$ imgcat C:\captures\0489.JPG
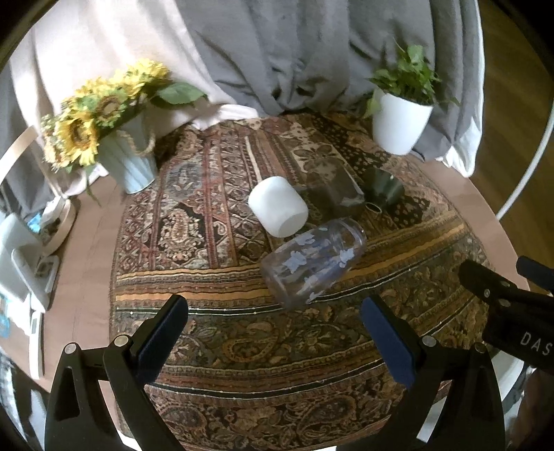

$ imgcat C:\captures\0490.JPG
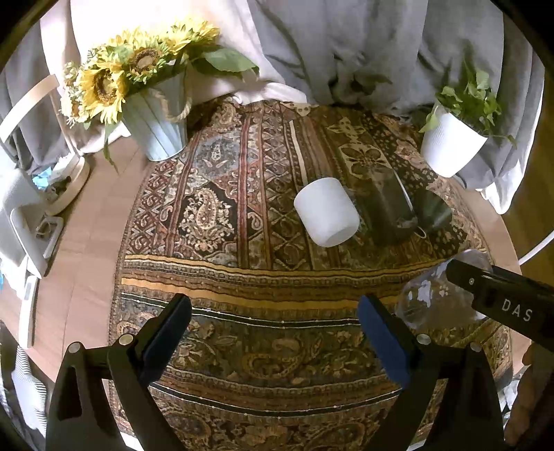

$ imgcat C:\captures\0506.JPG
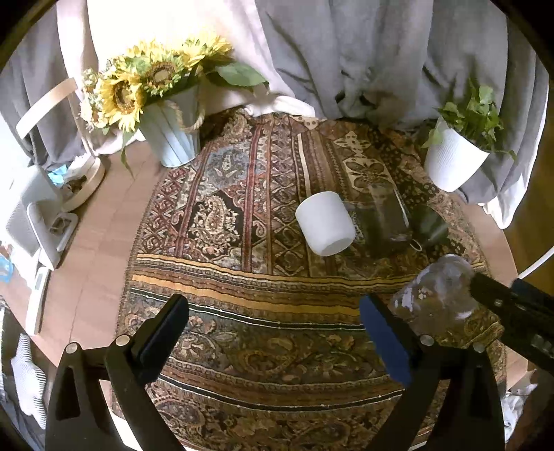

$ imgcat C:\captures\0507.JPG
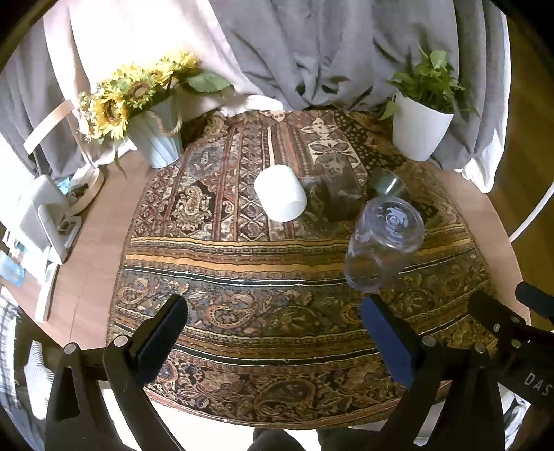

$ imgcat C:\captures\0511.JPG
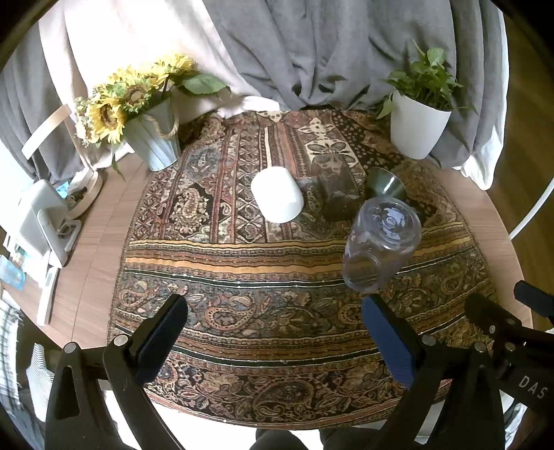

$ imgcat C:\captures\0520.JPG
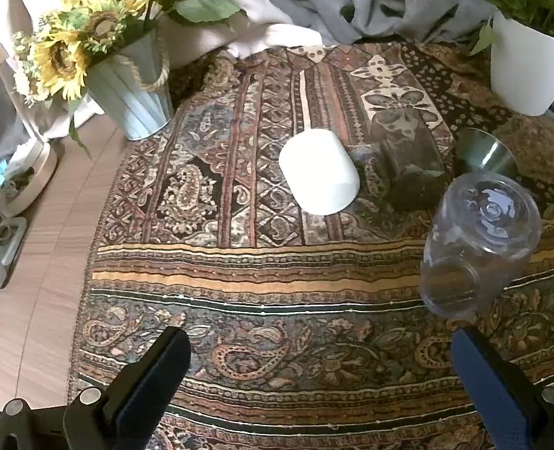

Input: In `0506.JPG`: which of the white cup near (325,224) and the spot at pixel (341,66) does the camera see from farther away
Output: spot at pixel (341,66)
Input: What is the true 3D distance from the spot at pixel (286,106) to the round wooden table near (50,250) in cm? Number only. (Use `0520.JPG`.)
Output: 41.5
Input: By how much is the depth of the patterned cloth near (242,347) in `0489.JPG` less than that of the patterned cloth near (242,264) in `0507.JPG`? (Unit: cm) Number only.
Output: 7.2
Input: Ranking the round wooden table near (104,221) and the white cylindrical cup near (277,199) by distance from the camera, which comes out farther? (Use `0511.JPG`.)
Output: round wooden table
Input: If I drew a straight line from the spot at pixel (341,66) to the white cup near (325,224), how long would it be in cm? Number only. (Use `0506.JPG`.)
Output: 34.3
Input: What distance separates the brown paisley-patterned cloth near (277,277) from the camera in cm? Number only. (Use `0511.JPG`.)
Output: 27.9
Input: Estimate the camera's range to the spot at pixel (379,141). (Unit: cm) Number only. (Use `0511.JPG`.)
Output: 42.5
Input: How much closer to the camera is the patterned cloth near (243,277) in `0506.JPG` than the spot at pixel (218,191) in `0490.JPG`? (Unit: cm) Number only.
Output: 4.5
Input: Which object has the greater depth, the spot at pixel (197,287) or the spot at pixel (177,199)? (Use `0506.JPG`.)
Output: spot at pixel (177,199)
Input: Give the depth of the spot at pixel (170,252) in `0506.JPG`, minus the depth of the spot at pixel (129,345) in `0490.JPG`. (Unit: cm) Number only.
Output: 22.7
